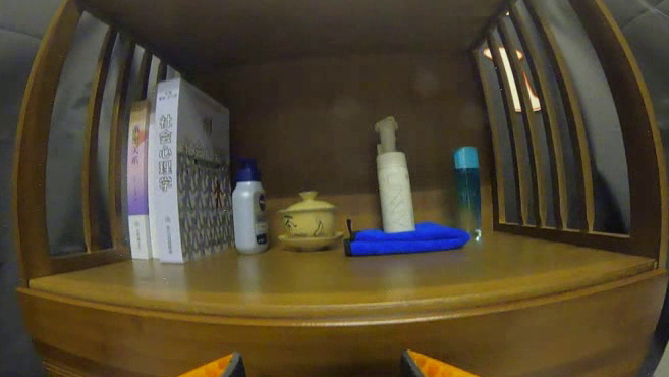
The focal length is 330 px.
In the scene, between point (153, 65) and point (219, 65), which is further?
point (219, 65)

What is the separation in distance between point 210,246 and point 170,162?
0.145m

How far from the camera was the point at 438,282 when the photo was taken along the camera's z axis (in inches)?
8.66

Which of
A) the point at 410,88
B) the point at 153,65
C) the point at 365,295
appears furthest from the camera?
the point at 410,88

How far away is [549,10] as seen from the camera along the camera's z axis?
266 millimetres

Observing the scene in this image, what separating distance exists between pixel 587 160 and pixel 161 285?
1.383 feet

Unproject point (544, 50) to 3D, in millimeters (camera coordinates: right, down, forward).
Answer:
(249, -194, 305)

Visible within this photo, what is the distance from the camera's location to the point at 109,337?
0.178 meters

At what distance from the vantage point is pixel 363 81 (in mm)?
568

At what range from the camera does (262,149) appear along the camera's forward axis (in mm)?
569

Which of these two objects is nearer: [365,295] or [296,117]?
[365,295]

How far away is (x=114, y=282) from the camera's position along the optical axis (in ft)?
0.780

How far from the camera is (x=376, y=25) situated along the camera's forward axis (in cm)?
46.7

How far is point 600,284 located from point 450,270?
5.03 inches

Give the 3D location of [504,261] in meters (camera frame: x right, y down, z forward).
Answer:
(0.155, 0.072, 0.268)

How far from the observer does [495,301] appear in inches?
6.78

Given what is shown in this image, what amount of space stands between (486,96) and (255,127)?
409 mm
